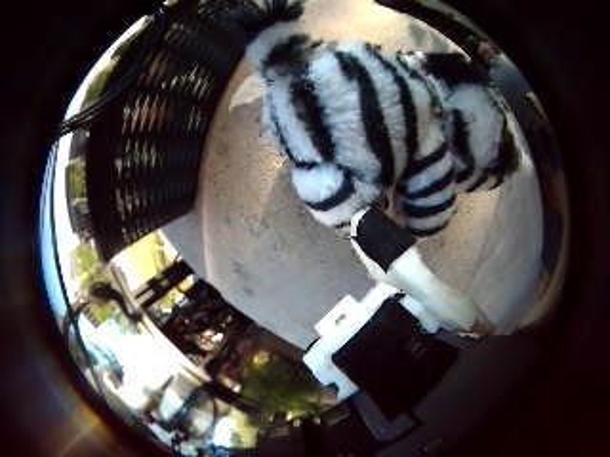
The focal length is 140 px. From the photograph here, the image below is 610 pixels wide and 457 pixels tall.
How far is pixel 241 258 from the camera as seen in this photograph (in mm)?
193

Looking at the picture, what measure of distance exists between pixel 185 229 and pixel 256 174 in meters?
0.20

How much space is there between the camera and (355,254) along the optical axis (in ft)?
0.46

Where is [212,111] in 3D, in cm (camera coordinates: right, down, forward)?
(-10.7, -13.2, 12.1)

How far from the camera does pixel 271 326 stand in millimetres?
256

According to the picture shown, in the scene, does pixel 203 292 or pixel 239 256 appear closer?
pixel 239 256

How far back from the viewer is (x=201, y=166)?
0.16 m

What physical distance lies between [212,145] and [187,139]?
1.26 inches

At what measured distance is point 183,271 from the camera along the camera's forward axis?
1.086 ft

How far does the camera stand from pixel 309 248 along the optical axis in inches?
6.06

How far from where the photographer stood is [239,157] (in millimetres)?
138

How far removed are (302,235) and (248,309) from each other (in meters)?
0.22

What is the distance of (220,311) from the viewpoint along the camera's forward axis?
0.42m

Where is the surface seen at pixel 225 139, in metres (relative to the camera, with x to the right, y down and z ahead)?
(-0.088, -0.095, 0.135)

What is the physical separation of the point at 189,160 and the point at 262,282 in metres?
0.19

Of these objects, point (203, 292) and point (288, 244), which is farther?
point (203, 292)

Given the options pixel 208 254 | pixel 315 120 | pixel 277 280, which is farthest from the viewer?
pixel 208 254

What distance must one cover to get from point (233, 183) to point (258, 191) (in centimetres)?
3.5

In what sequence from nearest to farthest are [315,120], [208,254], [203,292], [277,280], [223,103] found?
[315,120], [223,103], [277,280], [208,254], [203,292]

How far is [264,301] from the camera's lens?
0.22 m

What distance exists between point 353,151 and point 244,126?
5.55 inches

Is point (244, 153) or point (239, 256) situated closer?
point (244, 153)

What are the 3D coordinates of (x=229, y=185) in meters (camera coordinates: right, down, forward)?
(-0.087, -0.045, 0.154)
